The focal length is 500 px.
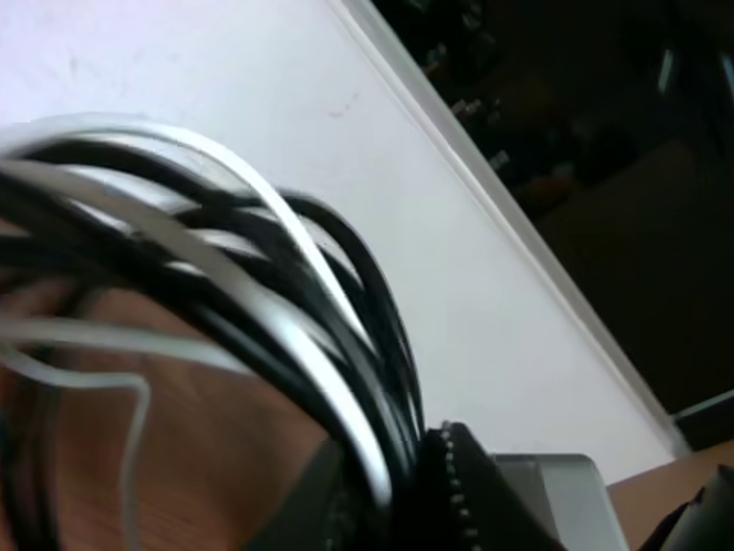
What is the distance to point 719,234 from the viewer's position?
885 millimetres

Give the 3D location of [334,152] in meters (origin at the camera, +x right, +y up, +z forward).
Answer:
(-0.033, 0.129, 0.523)

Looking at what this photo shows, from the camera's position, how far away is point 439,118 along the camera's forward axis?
0.508 meters

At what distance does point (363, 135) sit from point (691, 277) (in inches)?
29.95

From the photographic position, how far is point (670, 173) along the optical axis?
2.880 ft

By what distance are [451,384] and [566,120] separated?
0.504m

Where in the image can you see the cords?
(260, 262)

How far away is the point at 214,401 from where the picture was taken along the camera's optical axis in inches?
12.46

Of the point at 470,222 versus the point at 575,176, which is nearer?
the point at 470,222

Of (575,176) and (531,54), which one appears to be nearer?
(531,54)

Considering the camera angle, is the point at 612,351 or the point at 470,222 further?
the point at 612,351

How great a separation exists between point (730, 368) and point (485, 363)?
610 mm

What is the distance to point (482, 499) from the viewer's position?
2.49 inches

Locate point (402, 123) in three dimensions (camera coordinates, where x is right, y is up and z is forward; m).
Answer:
(0.038, 0.156, 0.507)

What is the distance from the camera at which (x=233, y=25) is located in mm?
451

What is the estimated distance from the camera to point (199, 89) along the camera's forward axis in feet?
1.583

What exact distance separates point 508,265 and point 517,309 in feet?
0.258

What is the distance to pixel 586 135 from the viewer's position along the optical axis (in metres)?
0.863
